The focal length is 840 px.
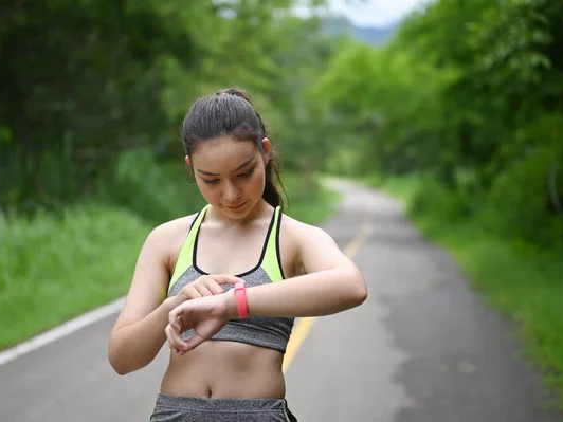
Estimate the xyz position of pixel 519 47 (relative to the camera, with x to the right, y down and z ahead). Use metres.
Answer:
(2.41, -1.66, 8.50)

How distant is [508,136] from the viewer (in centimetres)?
1774

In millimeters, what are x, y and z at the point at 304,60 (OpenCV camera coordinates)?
(1334, -8824, 49094)

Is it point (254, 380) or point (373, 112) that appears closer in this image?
point (254, 380)

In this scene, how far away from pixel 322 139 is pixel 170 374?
141 feet

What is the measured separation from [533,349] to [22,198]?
13.7 m

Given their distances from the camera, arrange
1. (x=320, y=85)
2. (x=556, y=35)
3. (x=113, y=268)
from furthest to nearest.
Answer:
(x=320, y=85), (x=113, y=268), (x=556, y=35)

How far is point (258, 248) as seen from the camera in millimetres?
2093

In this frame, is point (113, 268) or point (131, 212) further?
point (131, 212)

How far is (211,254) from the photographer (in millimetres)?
2089

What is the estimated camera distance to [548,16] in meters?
8.55

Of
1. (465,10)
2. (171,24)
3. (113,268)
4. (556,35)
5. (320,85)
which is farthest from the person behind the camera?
(320,85)

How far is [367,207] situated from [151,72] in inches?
966

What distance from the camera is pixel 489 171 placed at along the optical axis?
2171 cm

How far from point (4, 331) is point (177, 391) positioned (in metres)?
6.83

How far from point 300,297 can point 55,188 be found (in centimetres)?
1891

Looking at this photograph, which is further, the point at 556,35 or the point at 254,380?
the point at 556,35

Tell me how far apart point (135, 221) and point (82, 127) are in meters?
5.00

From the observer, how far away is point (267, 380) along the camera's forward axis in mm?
2084

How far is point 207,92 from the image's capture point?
2.30 meters

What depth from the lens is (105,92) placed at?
71.1 feet

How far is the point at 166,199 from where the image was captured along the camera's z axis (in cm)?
2073

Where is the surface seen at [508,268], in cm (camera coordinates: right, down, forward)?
(370, 93, 1369)
